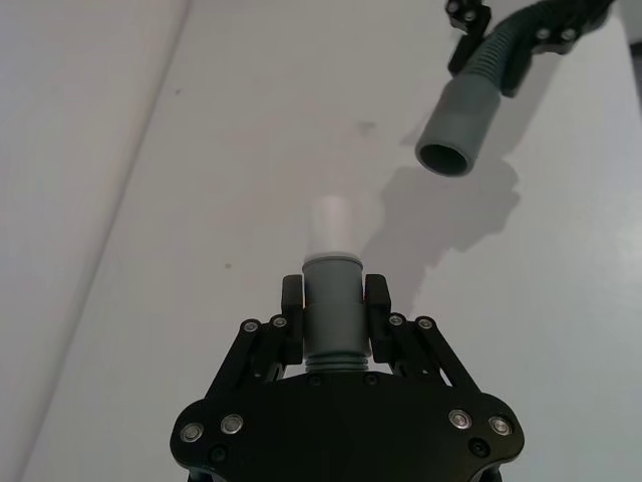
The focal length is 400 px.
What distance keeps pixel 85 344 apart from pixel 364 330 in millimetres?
355

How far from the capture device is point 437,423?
100mm

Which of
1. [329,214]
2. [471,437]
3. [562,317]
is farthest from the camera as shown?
[562,317]

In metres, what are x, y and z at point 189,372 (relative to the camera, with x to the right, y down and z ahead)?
(-0.116, 0.114, 0.347)

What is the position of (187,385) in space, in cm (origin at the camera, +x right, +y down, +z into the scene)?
(-11.6, 12.4, 34.1)

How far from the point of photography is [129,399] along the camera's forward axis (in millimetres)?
351

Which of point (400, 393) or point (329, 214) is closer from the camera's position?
point (400, 393)

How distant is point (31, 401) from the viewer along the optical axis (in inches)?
14.47

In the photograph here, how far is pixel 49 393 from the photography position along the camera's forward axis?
0.377 metres

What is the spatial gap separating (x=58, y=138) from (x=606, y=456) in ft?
1.844

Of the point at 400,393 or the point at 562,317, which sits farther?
the point at 562,317

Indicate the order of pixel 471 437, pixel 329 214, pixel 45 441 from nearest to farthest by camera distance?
pixel 471 437 < pixel 329 214 < pixel 45 441

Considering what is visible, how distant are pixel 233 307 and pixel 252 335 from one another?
8.86 inches

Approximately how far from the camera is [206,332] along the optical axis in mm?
359

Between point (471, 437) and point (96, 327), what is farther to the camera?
point (96, 327)

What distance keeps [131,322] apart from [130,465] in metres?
0.128

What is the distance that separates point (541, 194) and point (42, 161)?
484mm

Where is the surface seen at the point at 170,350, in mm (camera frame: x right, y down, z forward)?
(-139, 100, 363)

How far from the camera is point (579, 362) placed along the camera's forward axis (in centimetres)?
24.8

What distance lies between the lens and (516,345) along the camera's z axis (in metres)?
0.263

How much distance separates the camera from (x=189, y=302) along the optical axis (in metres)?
0.379

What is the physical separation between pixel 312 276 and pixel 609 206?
240 millimetres

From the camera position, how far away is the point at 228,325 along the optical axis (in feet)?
1.159
